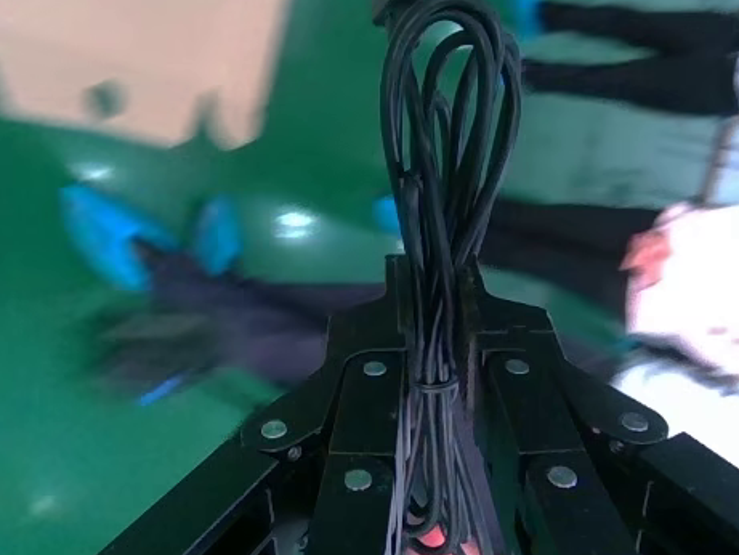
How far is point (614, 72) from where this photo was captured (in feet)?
6.244

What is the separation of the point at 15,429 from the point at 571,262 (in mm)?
1249

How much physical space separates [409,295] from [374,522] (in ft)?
0.221

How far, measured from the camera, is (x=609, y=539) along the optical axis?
7.7cm

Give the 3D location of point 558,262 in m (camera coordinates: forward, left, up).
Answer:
(1.569, -0.428, 0.035)

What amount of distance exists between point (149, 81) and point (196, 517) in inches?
16.77

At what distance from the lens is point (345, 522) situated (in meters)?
0.082

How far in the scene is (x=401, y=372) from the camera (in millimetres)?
116

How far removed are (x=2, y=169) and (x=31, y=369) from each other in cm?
15.7

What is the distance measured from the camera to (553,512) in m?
0.082

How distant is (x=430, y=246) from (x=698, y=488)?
0.241 ft

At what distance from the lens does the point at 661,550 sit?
0.306ft

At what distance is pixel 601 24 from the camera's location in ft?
6.360

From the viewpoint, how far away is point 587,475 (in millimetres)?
88

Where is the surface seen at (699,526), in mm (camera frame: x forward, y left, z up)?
(86, -41, -31)

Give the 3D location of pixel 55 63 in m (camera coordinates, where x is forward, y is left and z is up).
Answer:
(0.422, 0.188, 0.129)

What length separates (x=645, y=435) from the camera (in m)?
0.098
